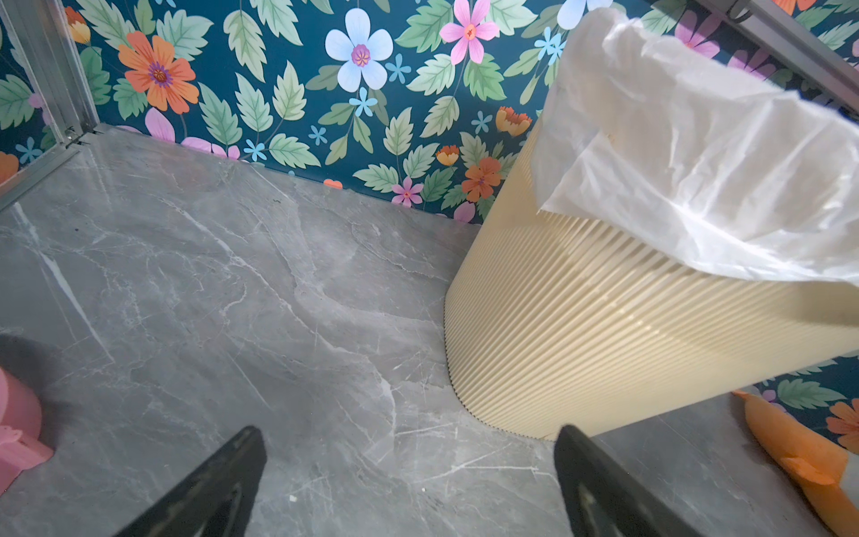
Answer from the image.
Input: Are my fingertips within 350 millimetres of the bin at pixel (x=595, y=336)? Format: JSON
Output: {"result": true}
